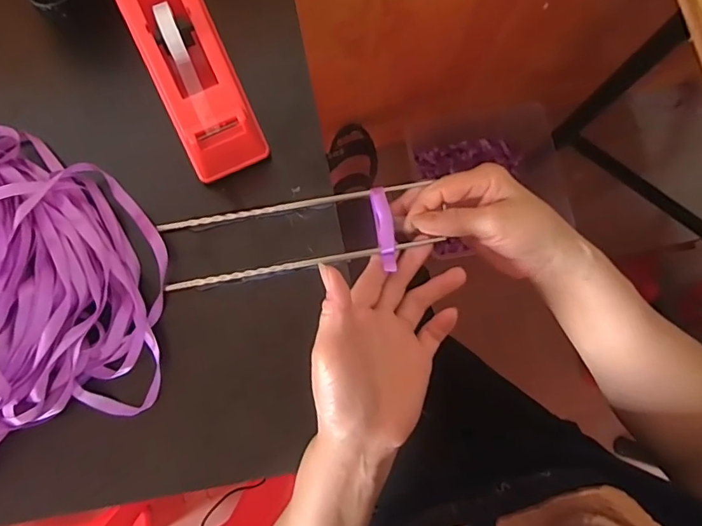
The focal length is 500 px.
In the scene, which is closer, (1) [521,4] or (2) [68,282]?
(2) [68,282]

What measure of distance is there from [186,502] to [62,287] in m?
0.946

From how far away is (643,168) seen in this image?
132.7 centimetres

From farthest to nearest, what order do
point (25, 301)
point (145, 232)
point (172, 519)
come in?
point (172, 519), point (145, 232), point (25, 301)

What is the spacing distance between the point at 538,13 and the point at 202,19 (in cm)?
66.6

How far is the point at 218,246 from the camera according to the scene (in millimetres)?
385

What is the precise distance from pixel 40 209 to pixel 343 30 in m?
0.532

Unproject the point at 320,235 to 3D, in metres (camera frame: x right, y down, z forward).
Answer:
(-0.025, -0.022, 0.397)

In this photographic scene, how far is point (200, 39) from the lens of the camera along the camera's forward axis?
0.352 meters

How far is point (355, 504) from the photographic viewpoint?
1.116 feet

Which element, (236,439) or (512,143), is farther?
(512,143)

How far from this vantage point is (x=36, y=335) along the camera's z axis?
333 millimetres

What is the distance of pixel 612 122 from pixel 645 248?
403mm

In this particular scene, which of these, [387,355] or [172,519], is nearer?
[387,355]

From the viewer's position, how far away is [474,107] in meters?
1.131

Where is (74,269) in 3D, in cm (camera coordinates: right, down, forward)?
(-20.1, 0.4, 34.5)

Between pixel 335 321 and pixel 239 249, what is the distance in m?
0.111

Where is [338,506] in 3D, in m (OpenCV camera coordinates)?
(-0.009, 0.165, 0.337)

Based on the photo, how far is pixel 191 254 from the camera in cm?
38.8

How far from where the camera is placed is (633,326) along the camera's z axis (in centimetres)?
38.8

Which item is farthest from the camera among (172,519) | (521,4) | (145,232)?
(172,519)

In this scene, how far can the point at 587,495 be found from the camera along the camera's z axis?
33.0 centimetres

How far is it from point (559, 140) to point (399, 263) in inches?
32.57
